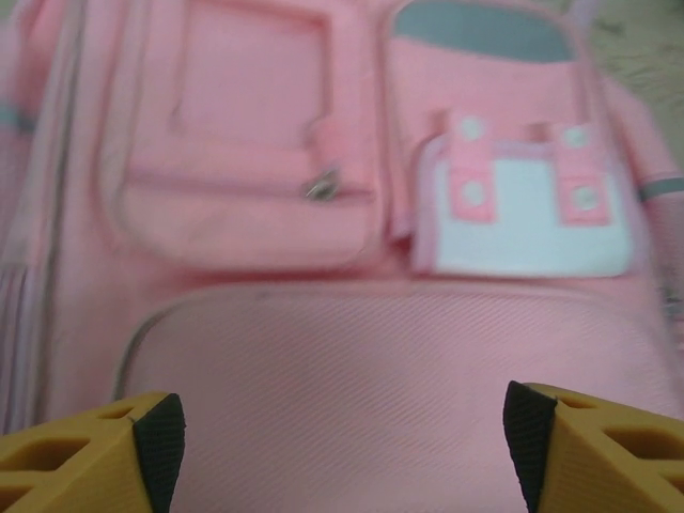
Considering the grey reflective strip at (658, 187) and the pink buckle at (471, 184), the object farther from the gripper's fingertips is the grey reflective strip.
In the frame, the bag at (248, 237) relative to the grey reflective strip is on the left.
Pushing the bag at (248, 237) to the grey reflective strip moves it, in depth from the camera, farther
